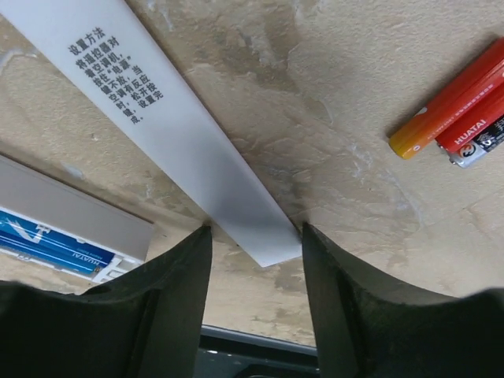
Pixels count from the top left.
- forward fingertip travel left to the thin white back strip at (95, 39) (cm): 0.6
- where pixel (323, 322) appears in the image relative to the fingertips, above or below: below
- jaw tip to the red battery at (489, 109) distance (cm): 10.1
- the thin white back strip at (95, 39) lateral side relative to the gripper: left
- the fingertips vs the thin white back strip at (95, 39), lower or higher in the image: lower
